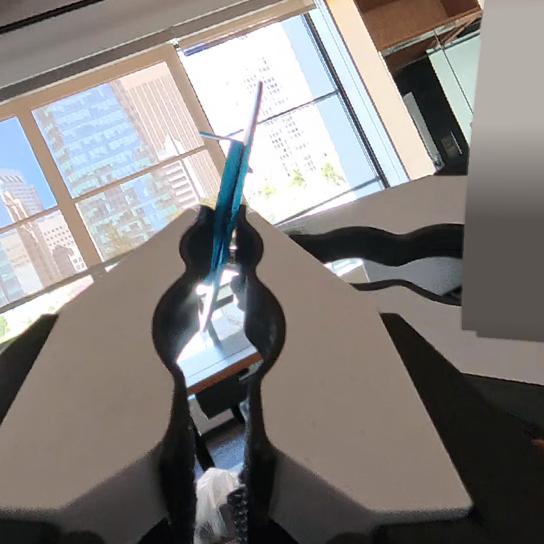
does the blue disc at pixel column 230, row 190 exceed 7.2 inches in distance from the camera
Yes or no? Answer: no
Give an estimate of the distance between point column 438, row 49 and point column 52, row 419. In inches, please. No need to be exact. Answer: roughly 180 inches
Compare the depth of point column 267, row 405 and point column 132, row 182; which is closer to the camera? Answer: point column 267, row 405
What's the length of the vector from point column 267, row 405 to the blue disc at pixel column 230, row 190? In inches, please. No need to be exact. Answer: roughly 3 inches
What's the range from the camera to point column 52, row 419? In inches, please. No need to be exact. Answer: roughly 3 inches
Point column 178, row 49 is how far from the camera? In inches, please. No need to be exact. Answer: roughly 154 inches
Say the depth of point column 269, row 227. In inches, please. No need to be exact. Answer: roughly 5 inches
Estimate the camera's range to point column 248, row 503. In inches, please. No need to be exact. Answer: roughly 3 inches
